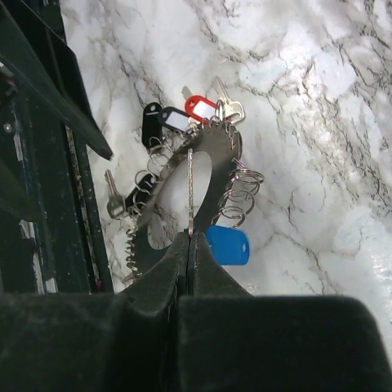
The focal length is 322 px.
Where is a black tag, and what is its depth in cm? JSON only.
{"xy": [153, 123], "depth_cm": 32.5}
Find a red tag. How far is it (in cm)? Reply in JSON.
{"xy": [197, 107], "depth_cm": 30.7}
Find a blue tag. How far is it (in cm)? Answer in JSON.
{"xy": [227, 246], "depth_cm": 17.2}
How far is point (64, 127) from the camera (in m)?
0.377
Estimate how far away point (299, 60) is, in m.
0.280
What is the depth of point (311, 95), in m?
0.273
